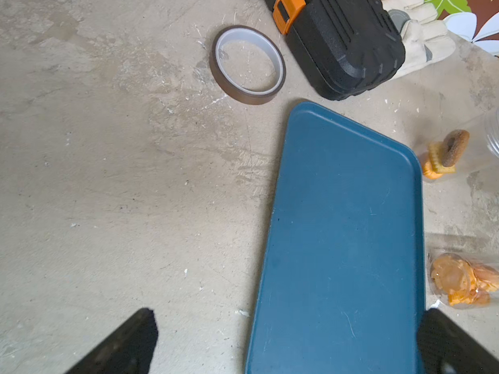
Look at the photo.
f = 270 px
Q: What horizontal direction, left or right, takes the cookies to the orange latch in this picture?
a) left
b) right
A: a) left
Q: Left or right: which way does the tape roll travel to reach the cookies in this shot?
a) left
b) right
A: b) right
Q: Which way, up or down in the image, would the orange latch have to slide to end up at the cookies?
a) up
b) down
A: b) down
Q: To get the cookies onto the tape roll, is the required image direction down or up?
a) down
b) up
A: b) up
